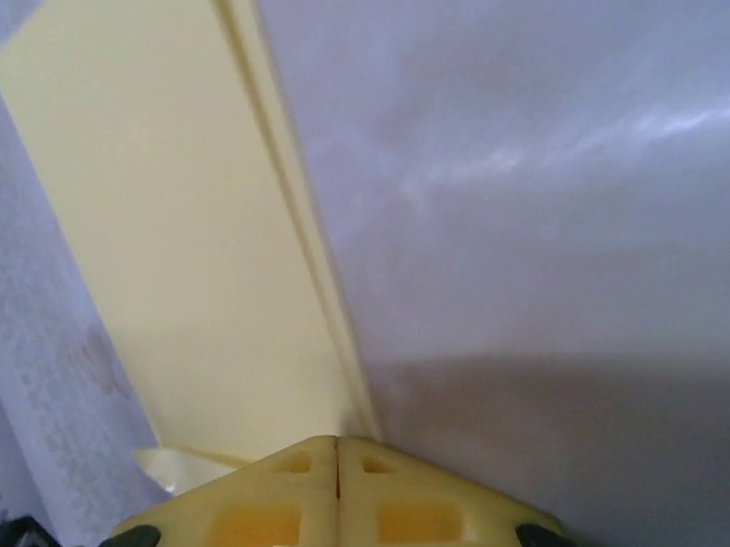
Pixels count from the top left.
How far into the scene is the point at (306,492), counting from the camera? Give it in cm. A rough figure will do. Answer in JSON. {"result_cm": 7}
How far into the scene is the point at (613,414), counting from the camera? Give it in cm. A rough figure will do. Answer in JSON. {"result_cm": 6}
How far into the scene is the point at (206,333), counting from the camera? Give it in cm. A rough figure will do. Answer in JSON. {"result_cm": 12}
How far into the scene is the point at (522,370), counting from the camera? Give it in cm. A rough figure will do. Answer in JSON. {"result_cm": 6}
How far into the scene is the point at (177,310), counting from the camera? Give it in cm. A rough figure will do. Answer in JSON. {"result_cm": 13}
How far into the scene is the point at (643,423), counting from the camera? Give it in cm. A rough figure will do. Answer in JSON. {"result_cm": 5}
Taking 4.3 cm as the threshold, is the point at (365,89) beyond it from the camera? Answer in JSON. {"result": true}
